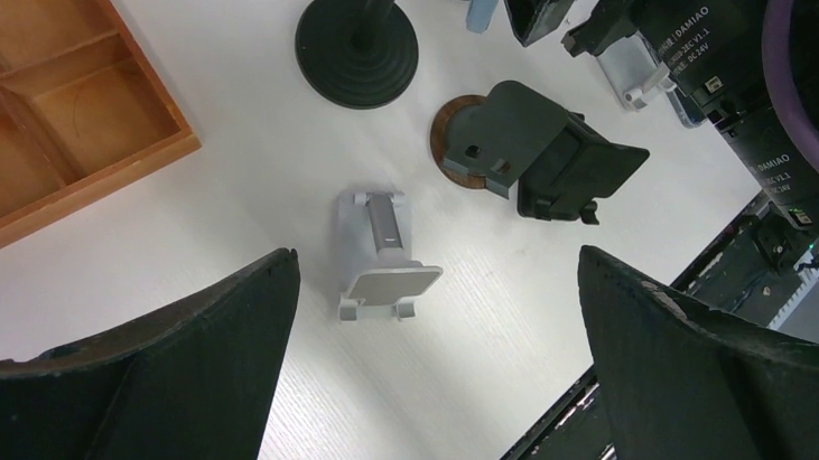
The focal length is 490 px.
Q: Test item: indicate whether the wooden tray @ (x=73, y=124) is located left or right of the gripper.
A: left
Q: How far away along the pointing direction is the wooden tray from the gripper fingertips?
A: approximately 7.7 inches
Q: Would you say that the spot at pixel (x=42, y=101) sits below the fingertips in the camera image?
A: no
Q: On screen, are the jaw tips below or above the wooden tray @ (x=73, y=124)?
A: below
